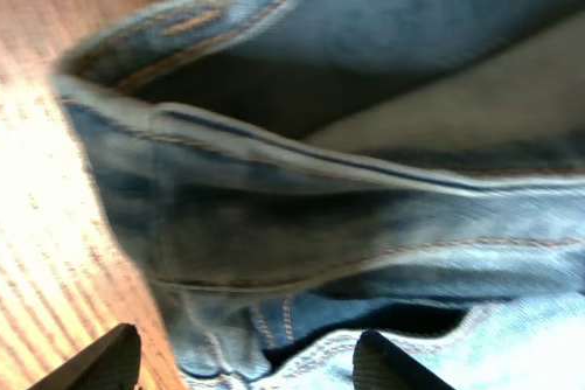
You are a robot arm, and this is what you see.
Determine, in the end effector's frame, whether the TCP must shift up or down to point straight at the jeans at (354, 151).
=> It's up in the gripper's frame.
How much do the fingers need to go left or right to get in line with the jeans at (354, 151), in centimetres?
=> Estimate: 2.6cm right.
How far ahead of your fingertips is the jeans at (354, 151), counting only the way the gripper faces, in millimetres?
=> 16mm or so.
